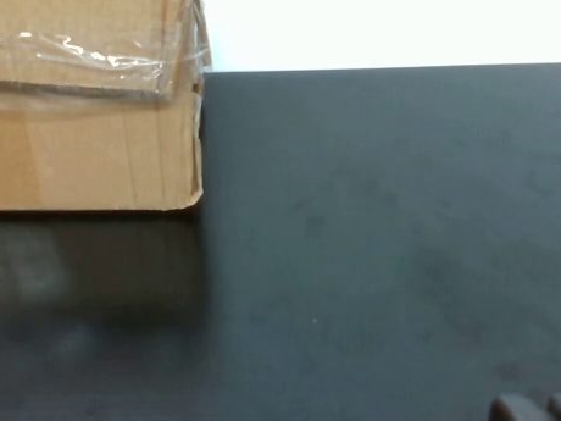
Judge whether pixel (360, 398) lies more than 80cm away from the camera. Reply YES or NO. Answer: NO
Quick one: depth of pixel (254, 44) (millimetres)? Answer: 634mm
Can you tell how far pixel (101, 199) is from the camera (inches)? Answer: 17.9in
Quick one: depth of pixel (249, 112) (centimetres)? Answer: 56.5cm
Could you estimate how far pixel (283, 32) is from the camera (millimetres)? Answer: 632mm
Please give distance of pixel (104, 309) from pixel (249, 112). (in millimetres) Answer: 228mm
